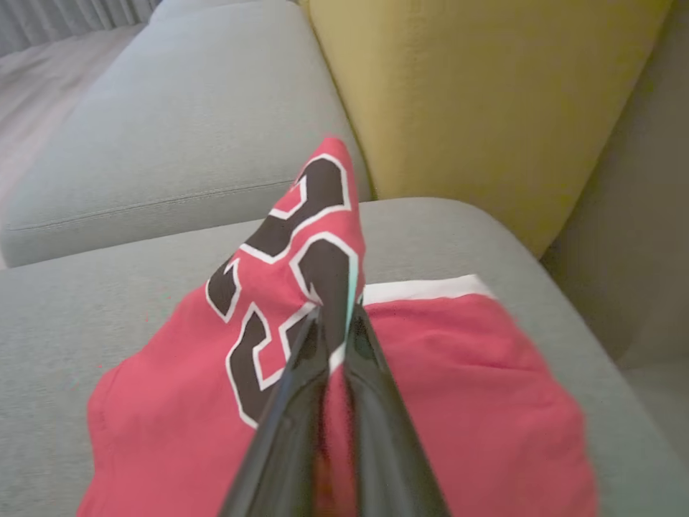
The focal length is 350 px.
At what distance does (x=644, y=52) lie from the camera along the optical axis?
38.0 centimetres

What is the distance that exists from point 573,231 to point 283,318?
1.956 ft

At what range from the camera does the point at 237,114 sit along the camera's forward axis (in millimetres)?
566

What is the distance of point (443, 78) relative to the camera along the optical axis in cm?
38.1

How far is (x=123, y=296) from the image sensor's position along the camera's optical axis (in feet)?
0.949

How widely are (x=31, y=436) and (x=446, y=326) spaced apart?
26.7 cm

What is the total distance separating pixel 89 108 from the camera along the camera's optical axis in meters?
0.647

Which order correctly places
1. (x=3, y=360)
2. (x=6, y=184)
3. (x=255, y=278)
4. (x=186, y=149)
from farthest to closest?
(x=6, y=184)
(x=186, y=149)
(x=3, y=360)
(x=255, y=278)

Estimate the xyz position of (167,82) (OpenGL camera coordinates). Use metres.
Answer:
(-0.335, 0.333, -0.676)

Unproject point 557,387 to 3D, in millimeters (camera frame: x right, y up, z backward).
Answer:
(113, -69, -185)

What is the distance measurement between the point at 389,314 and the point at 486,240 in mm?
166

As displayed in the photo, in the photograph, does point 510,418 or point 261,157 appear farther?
point 261,157

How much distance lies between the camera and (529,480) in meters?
0.150

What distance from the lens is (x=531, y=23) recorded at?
34.9 cm

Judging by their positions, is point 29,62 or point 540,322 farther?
point 29,62

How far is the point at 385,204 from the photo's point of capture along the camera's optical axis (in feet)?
1.288

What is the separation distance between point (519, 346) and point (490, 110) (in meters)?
0.303
